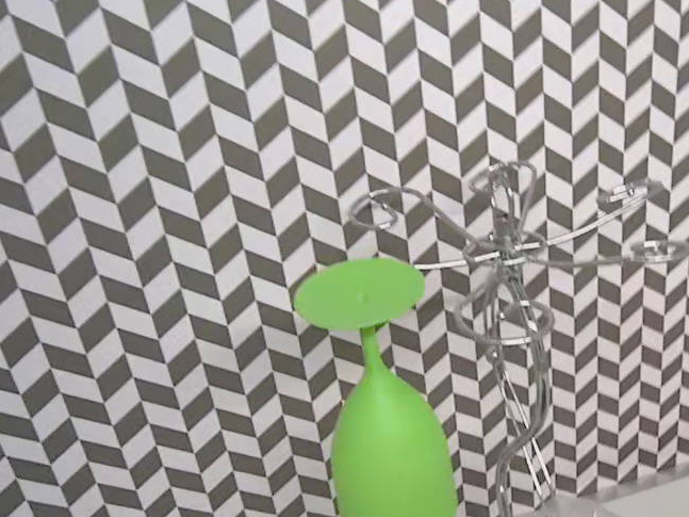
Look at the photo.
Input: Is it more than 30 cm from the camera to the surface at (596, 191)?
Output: Yep
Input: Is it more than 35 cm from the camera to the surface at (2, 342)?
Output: Yep
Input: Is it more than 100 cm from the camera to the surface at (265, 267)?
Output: Nope
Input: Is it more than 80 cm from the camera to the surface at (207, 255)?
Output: Nope
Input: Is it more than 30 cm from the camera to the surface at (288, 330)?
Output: Yep
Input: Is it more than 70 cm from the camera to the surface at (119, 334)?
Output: Nope
